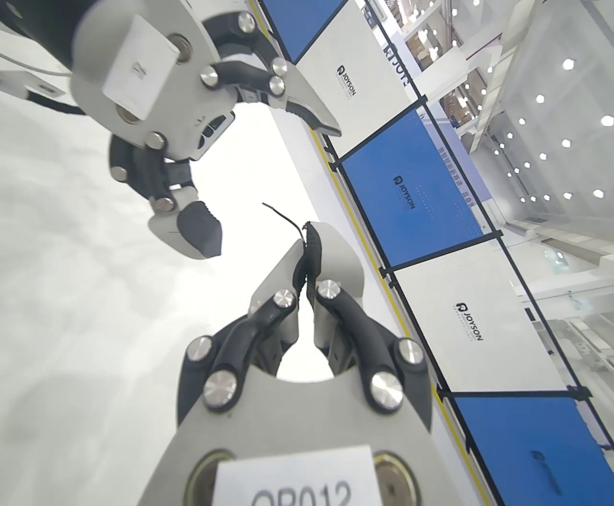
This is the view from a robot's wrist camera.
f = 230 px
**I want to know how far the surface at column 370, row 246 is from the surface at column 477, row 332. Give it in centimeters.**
118.5cm

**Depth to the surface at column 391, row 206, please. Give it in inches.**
88.5in

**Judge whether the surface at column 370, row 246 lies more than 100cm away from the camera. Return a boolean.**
true

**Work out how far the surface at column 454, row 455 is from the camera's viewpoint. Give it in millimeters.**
1844mm

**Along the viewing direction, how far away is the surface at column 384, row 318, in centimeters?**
200.6cm

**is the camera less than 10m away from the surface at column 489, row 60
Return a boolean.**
true

